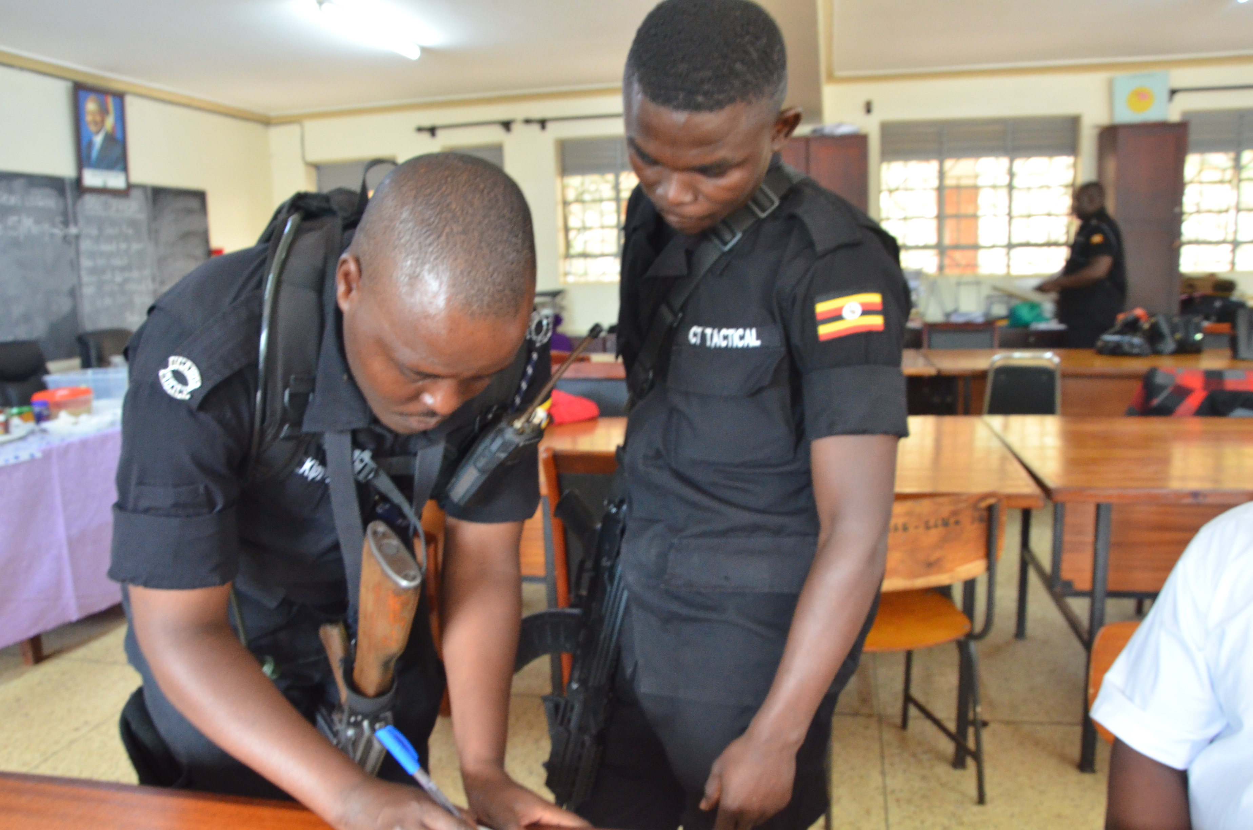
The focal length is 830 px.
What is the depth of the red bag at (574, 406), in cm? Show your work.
Edges: (550, 400), (598, 415)
Real span ≈ 17.7 cm
Apparent span = √((598 - 550)² + (415 - 400)²) = 50 px
Depth = focal length · real span / apparent span = 830 · 17.7 / 50 = 293.8 cm
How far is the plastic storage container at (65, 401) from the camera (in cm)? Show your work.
Edges: (31, 405), (92, 398)
Real span ≈ 23.7 cm
Apparent span = √((92 - 31)² + (405 - 398)²) = 61 px
Depth = focal length · real span / apparent span = 830 · 23.7 / 61 = 322.5 cm
